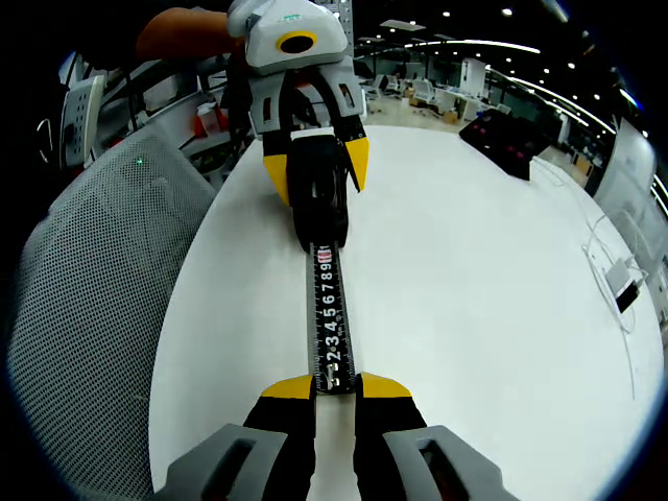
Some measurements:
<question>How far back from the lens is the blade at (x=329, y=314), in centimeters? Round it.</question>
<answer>14 centimeters.</answer>
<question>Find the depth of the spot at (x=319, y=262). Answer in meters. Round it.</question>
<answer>0.17 meters.</answer>
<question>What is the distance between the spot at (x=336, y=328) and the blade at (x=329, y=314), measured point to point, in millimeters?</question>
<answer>11 millimeters.</answer>
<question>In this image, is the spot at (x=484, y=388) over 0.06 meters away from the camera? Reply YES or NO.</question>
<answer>YES.</answer>
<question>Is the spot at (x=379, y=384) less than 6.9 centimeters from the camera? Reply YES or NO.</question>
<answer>NO.</answer>
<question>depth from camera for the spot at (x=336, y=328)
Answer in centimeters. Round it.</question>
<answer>14 centimeters.</answer>
